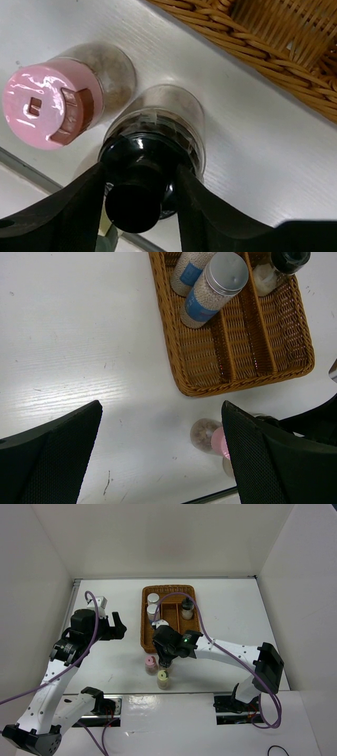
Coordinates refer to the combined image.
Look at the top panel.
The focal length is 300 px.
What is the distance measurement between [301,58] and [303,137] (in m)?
0.067

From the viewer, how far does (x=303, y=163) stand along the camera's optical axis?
261 millimetres

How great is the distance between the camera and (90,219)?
113 mm

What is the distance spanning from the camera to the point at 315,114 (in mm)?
248

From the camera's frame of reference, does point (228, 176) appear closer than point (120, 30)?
No

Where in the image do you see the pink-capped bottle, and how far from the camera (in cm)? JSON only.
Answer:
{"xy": [49, 107], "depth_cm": 15.3}

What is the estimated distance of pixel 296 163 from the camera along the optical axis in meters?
0.261

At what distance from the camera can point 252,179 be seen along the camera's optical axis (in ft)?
0.882

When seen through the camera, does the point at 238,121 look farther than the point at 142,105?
Yes

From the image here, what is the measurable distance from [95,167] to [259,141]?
166mm

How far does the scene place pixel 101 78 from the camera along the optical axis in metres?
0.187

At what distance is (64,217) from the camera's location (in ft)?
0.268

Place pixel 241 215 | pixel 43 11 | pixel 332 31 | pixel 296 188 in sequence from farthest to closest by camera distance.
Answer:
1. pixel 296 188
2. pixel 43 11
3. pixel 332 31
4. pixel 241 215

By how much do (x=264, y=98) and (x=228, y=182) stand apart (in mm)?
80

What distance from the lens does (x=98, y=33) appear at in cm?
24.3

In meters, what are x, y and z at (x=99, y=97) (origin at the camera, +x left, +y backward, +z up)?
(0.041, -0.175, 0.017)

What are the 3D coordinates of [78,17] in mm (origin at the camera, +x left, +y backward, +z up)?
(73, -240, 88)
